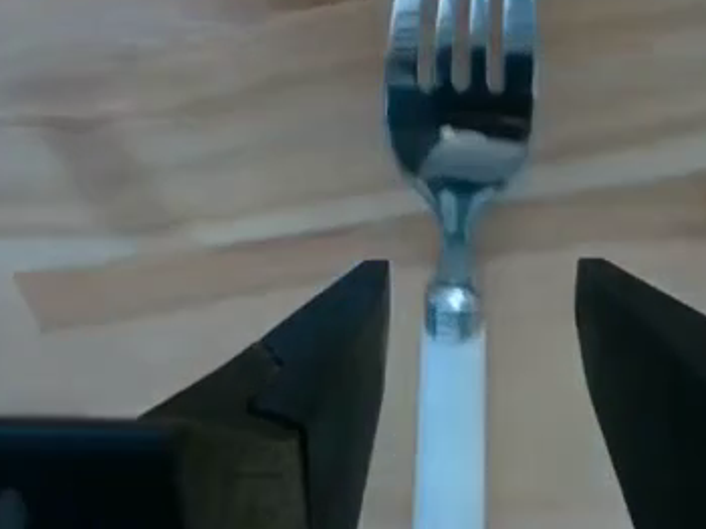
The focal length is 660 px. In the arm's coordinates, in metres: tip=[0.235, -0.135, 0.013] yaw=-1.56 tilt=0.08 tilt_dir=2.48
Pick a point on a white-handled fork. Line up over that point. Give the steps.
White-handled fork: at (460, 112)
Spot straight below the gripper: (487, 215)
Gap right in the picture ≈ -0.006 m
Gap up in the picture ≈ 0.028 m
Picture right, in the arm's axes = (cos(yaw), sin(yaw)) = (cos(-1.56), sin(-1.56)) = (0.011, -1.000)
Picture up, in the arm's axes = (-sin(yaw), cos(yaw)) = (1.000, 0.011)
Move = gap right × picture right + gap up × picture up = -0.006 × (0.011, -1.000) + 0.028 × (1.000, 0.011) = (0.028, 0.006) m
New position = tip + move = (0.235, -0.135) + (0.028, 0.006) = (0.263, -0.129) m
Distance to move = √(0.028² + 0.006²) = 0.029 m
Lined up already (within 0.02 m)? 0.029 ≥ 0.02, so no
